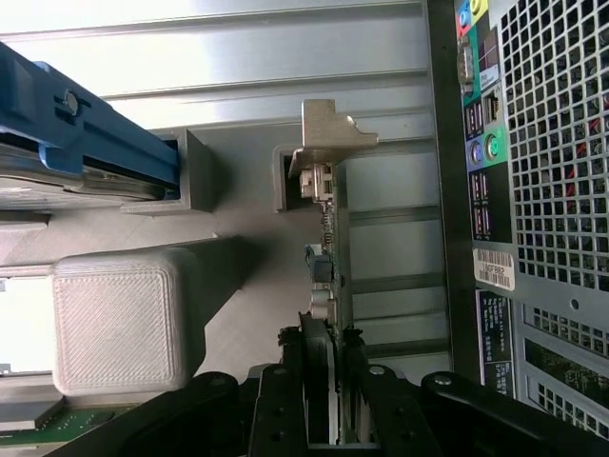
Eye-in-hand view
**How far does the spot at pixel (347, 212) lie from the point of view of this shot? Round it.**
Roughly 22 cm.

**Estimate the true distance between the spot at pixel (347, 212) and the spot at pixel (359, 379). Round it.**
Roughly 13 cm.

**Between the spot at pixel (96, 302) and the spot at pixel (359, 379), which is nearer the lens?**
The spot at pixel (96, 302).

**Give me the range from the camera to the spot at pixel (124, 247). Round it.**
Roughly 21 cm.

